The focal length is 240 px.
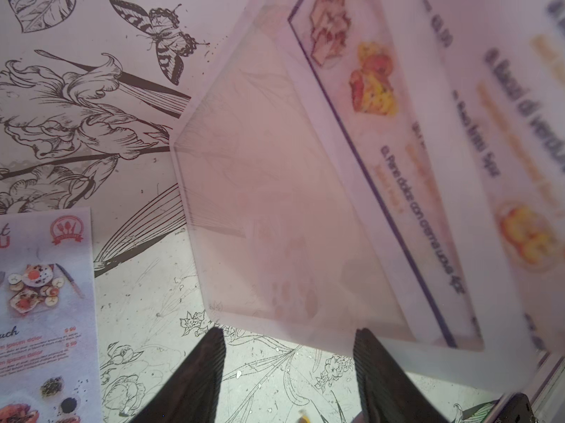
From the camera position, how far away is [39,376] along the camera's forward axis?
0.585 feet

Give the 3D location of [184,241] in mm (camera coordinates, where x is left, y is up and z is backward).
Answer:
(93, -26, -229)

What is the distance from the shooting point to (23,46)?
206mm

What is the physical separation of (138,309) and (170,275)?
3.3 centimetres

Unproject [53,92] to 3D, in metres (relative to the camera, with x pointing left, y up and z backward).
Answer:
(0.195, 0.096, -0.209)

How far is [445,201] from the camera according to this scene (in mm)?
71

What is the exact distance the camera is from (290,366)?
0.816ft

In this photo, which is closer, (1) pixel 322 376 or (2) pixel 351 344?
(2) pixel 351 344

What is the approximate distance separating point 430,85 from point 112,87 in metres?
0.27

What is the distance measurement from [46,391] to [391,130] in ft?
0.89

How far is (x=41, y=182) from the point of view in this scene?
0.20 m

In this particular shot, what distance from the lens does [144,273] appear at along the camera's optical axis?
8.38 inches

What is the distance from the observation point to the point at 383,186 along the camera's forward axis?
0.09 meters

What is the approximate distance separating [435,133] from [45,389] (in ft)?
0.92

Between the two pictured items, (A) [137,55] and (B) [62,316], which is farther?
(A) [137,55]

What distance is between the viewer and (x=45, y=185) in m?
0.20

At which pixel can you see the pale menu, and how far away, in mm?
[26, 310], 181 mm

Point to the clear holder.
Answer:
(275,182)

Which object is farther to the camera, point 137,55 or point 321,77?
point 137,55
